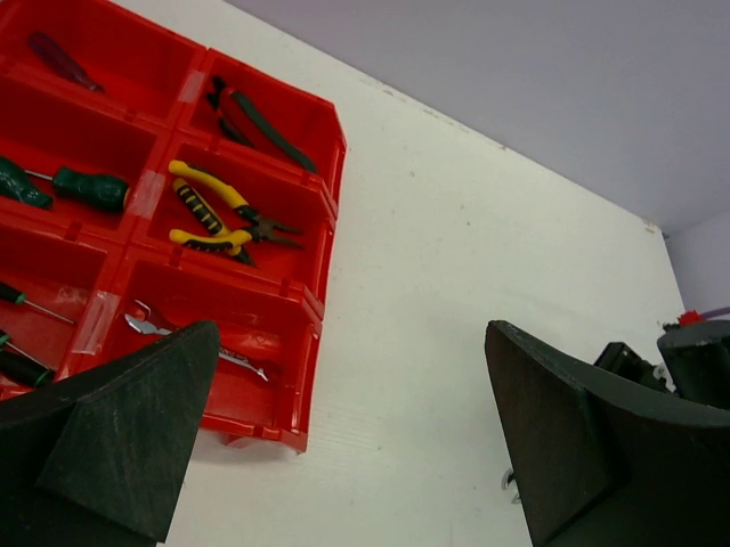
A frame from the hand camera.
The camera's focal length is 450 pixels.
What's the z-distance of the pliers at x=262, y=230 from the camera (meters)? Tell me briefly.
Estimated at 0.430 m.
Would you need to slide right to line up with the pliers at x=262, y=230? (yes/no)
No.
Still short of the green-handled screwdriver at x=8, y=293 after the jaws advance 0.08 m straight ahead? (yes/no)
Yes.
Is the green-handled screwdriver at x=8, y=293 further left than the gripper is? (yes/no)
Yes.
